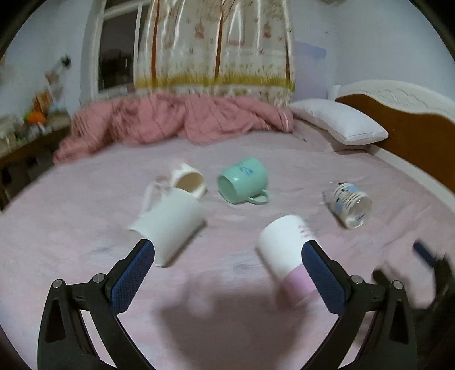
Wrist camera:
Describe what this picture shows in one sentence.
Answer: Several mugs and cup-like objects lie on a pale pink bed, with black gripper fingers in the foreground and a window with curtains behind.
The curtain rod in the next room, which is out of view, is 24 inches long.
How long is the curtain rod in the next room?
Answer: 24 inches
i need the depth for the small cream cup near [189, 182]
(in mm) Digits only.
Answer: 404
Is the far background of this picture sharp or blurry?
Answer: The far background looks blurry.
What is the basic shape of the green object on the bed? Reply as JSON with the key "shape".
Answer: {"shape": "cylinder"}
What's the minimum gripper opening that fits around the green mug near [243, 181]? (in mm) Digits only.
Answer: 118
Estimate how far from the lens the white mug near [171, 225] is. (in mm) Digits only.
Answer: 235
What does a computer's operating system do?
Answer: It manages the computer's hardware and lets other programs run on it.
